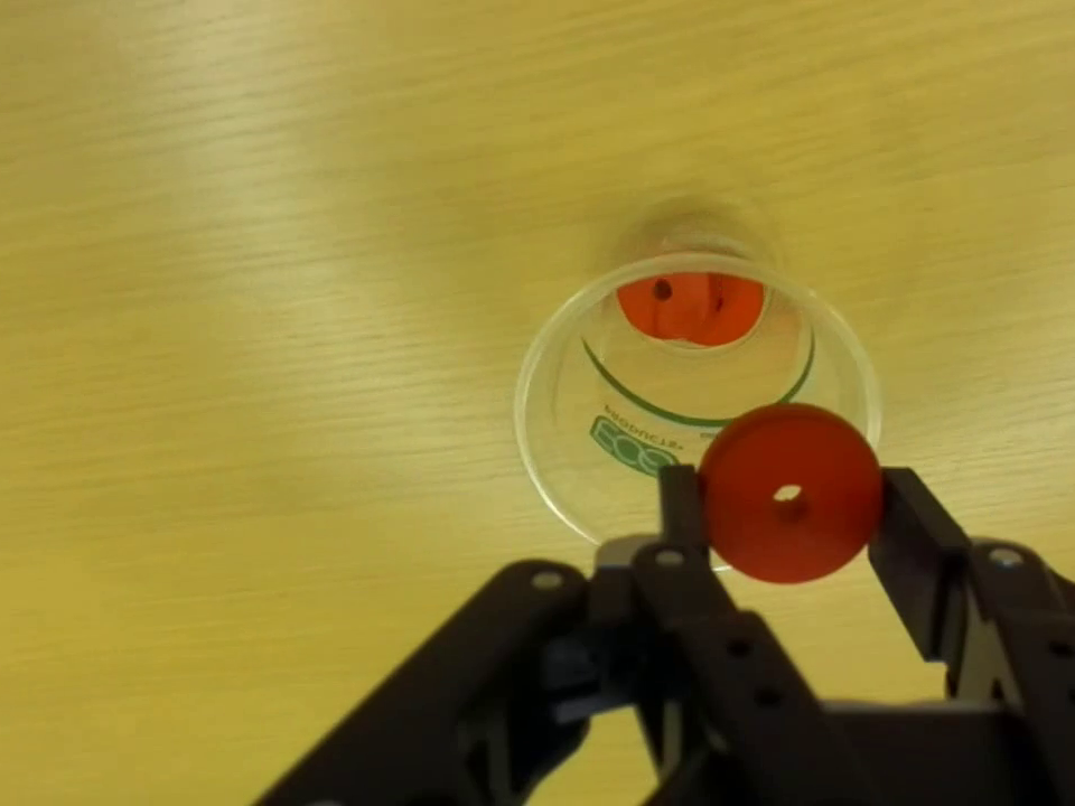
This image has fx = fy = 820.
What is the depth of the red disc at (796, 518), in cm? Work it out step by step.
Actual size ~ 3.7 cm
Edge pixels: (782, 403), (804, 581)
Size in pixels = sqrt((804 - 782)**2 + (581 - 403)**2) = 179 px
Depth = focal length * actual size / size in pixels = 820 * 3.7 / 179 = 16.9 cm
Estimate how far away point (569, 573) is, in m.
0.122
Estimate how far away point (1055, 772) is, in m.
0.076
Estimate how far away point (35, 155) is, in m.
0.297
